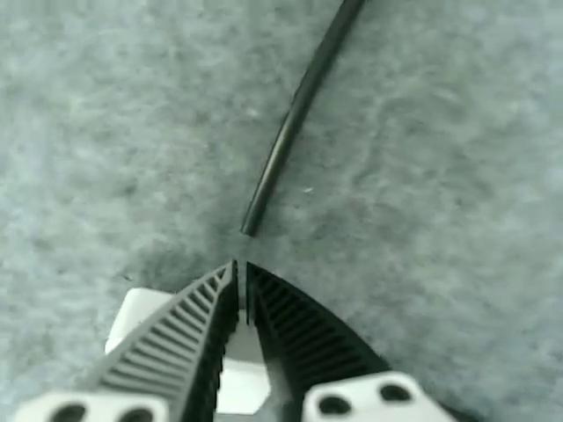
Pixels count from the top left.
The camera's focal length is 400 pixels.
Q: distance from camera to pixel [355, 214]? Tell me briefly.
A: Somewhere near 129 mm.
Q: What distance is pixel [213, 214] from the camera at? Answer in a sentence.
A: I'd say 126 mm.
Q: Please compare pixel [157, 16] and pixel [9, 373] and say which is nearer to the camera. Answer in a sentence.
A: The closer one is pixel [157, 16].
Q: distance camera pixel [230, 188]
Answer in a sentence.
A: That's 125 mm.
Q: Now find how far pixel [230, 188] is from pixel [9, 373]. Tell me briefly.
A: Around 100 mm.
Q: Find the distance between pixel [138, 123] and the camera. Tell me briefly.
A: Somewhere near 118 mm.
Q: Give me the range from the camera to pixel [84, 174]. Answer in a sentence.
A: I'd say 121 mm.
